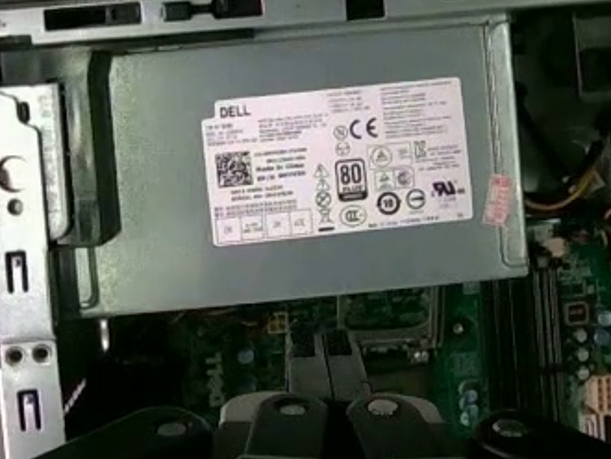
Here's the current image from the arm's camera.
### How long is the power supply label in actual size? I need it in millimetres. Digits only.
77

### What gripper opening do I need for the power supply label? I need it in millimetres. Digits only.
42

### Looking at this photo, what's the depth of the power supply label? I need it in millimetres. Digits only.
217

